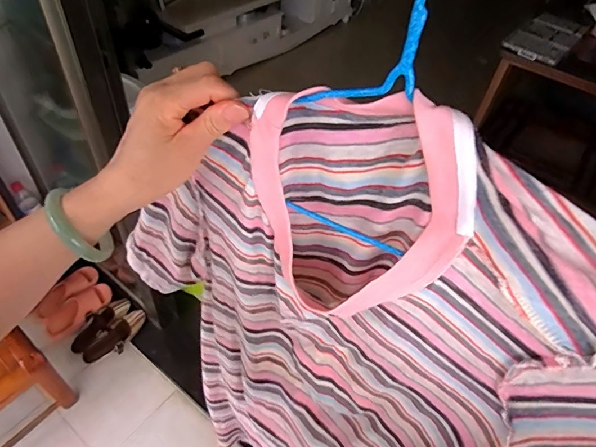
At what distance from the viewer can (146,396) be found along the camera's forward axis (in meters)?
1.393

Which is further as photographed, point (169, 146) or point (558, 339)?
point (169, 146)

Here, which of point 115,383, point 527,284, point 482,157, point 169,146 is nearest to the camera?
point 482,157

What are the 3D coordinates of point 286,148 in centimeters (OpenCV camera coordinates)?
(-0.9, -5.7, 31.6)

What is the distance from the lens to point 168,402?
1385 mm

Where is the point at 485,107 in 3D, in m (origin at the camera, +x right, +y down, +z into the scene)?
(0.904, -0.560, 2.024)

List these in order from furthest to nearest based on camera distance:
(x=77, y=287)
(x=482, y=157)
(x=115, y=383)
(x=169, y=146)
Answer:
1. (x=77, y=287)
2. (x=115, y=383)
3. (x=169, y=146)
4. (x=482, y=157)

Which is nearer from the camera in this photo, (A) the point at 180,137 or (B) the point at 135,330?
(A) the point at 180,137

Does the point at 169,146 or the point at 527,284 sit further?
the point at 169,146

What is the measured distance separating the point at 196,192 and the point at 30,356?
43.35 inches

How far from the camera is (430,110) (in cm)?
22.1

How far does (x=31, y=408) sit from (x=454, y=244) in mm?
1514

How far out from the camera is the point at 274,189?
1.057 feet

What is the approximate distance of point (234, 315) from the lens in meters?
0.472

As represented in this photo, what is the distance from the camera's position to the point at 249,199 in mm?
336

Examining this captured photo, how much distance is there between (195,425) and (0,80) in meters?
1.206

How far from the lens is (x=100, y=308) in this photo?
4.996 ft

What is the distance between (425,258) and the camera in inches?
10.62

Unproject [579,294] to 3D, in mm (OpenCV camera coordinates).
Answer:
(142, 36, 212)

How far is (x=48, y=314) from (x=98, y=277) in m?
0.223

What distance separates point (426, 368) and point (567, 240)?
166 mm

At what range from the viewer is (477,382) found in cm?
31.4

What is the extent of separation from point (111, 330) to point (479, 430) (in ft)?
4.651
